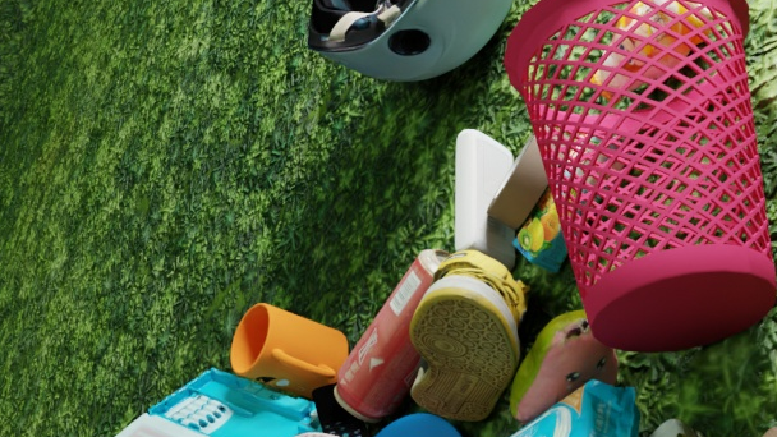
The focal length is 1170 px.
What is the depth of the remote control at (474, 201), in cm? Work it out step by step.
Opposite edges: (484, 134), (484, 253)
Actual span parallel to the image plane ≈ 10.9 cm
Apparent span = 253 - 134 = 119 px
Distance = focal length × actual span / apparent span = 1170 × 10.9 / 119 = 107.2 cm
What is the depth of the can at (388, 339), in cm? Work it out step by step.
Opposite edges: (447, 253), (345, 410)
Actual span parallel to the image plane ≈ 17.4 cm
Apparent span = √((447 - 345)² + (410 - 253)²) = 187 px
Distance = focal length × actual span / apparent span = 1170 × 17.4 / 187 = 108.9 cm
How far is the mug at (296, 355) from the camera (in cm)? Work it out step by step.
Opposite edges: (235, 330), (338, 370)
Actual span parallel to the image plane ≈ 11.4 cm
Apparent span = √((338 - 235)² + (370 - 330)²) = 110 px
Distance = focal length × actual span / apparent span = 1170 × 11.4 / 110 = 121.3 cm
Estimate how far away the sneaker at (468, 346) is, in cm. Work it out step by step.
Opposite edges: (467, 250), (467, 422)
Actual span parallel to the image plane ≈ 13.8 cm
Apparent span = 422 - 250 = 172 px
Distance = focal length × actual span / apparent span = 1170 × 13.8 / 172 = 93.9 cm
